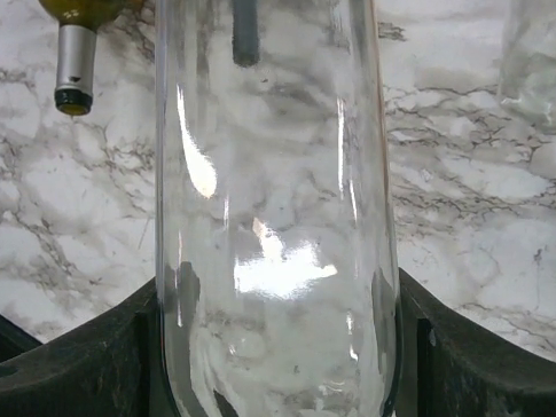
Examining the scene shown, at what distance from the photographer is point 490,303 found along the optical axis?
0.345 meters

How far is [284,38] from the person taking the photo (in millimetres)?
123

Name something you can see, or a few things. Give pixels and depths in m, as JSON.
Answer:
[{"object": "dark green bottle", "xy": [78, 5], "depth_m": 0.422}]

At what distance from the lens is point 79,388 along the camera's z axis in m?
0.072

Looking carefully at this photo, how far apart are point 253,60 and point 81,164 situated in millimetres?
429

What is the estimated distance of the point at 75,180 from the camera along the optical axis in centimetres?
50.6

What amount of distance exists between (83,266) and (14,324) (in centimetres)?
9.7

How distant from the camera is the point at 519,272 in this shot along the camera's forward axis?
0.341 metres

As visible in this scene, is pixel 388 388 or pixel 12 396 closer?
pixel 12 396

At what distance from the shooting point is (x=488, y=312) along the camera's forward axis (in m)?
0.345

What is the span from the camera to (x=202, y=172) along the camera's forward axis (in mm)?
116

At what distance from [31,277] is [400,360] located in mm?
478

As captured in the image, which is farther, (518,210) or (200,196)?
(518,210)

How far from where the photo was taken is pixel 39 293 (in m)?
0.496

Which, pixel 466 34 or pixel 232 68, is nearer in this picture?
pixel 232 68

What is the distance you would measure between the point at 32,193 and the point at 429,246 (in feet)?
1.309

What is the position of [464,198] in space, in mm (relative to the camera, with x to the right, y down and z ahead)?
(140, -7, 365)

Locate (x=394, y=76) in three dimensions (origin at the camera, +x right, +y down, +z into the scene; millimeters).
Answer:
(96, -108, 403)
